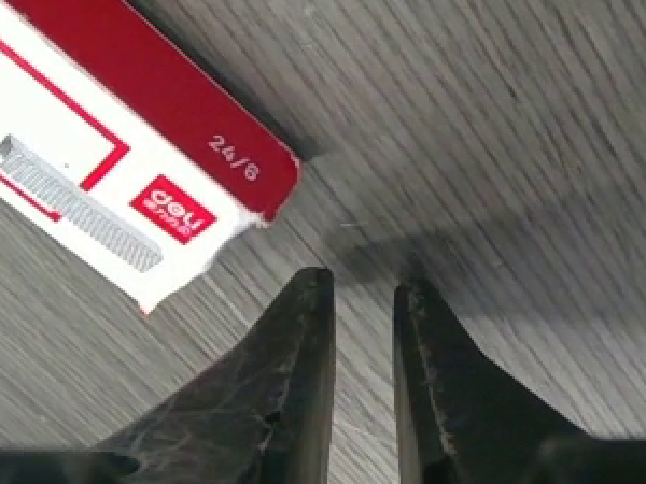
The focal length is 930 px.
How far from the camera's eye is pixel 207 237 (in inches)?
5.19

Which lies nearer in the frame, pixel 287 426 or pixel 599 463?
pixel 599 463

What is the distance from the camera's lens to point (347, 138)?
0.432 feet

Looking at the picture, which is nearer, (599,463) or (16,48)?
(599,463)

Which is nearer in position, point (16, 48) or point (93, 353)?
point (16, 48)

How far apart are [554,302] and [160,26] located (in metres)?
0.071

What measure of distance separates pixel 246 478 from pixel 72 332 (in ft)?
0.443

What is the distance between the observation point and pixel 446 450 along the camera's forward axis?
7.9 centimetres

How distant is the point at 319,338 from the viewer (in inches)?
4.84

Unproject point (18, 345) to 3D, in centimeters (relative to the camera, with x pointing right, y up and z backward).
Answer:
(-6.7, -2.2, -21.1)

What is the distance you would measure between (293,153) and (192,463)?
64 mm

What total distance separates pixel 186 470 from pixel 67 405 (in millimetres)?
158

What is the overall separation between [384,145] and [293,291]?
25mm

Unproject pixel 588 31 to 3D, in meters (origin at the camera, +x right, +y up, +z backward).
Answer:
(0.031, 0.025, -0.106)

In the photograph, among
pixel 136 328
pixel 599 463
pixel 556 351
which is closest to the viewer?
pixel 599 463

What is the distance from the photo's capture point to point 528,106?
11.6cm

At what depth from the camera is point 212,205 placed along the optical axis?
12.7 cm

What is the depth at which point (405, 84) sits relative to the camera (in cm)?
12.1

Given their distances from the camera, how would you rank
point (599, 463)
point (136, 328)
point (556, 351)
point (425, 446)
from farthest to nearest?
1. point (136, 328)
2. point (556, 351)
3. point (425, 446)
4. point (599, 463)

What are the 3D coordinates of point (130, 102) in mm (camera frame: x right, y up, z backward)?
(-25, 18, -120)

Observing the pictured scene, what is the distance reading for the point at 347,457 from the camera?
19.7cm

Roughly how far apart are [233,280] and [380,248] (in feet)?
0.106

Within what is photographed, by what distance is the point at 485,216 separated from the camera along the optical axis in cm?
13.3
